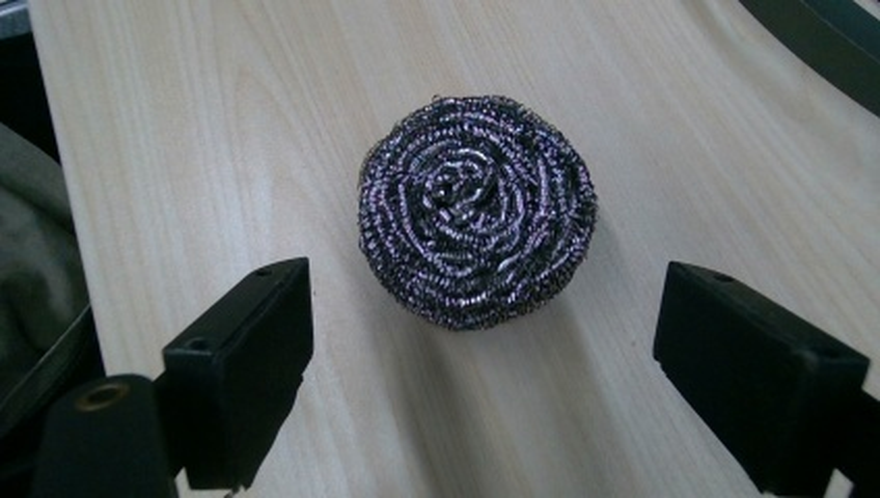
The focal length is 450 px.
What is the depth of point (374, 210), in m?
0.106
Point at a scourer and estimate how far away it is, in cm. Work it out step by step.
Location: (478, 208)
Edges: (391, 294), (556, 129)
Apparent size = sqrt((556 - 391)^2 + (294 - 129)^2) = 233 px
Real size: about 5.5 cm
Depth = focal length * real size / apparent size = 450 * 5.5 / 233 = 10.6 cm
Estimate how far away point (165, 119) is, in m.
0.156
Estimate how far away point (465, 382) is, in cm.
13.1
